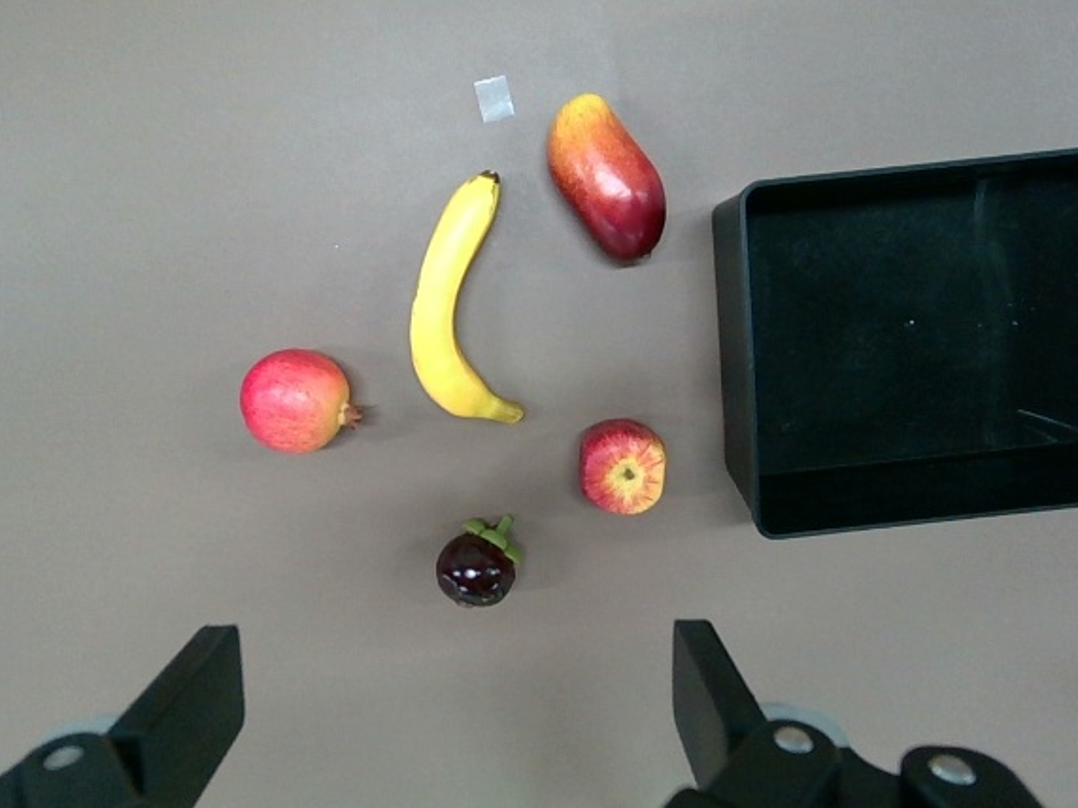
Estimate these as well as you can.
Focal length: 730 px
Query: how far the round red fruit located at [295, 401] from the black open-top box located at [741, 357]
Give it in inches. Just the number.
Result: 12.1
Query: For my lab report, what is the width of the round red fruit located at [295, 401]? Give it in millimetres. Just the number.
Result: 78
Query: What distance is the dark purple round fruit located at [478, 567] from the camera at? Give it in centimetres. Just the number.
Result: 55.2
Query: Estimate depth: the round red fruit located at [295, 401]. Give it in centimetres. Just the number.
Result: 51.1
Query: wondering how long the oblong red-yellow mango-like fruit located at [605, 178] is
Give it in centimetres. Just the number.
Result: 11.4
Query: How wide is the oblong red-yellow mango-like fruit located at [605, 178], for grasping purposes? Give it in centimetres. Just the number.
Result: 6.0
